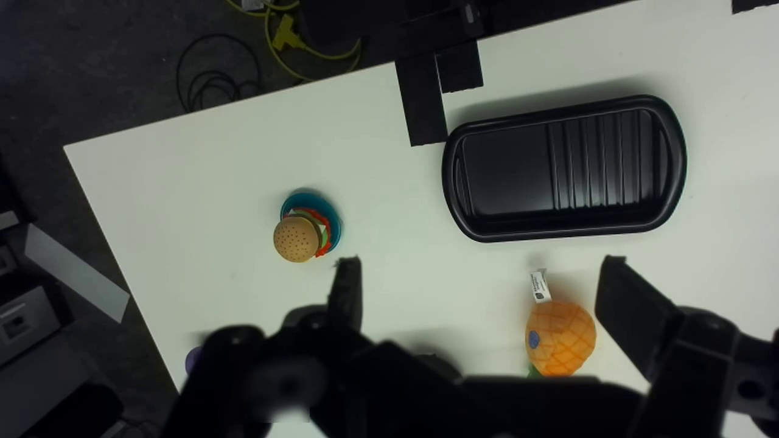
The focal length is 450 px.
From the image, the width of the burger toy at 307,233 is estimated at 9 cm.
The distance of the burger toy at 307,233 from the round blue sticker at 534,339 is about 33 cm.
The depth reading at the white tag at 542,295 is 56 cm.
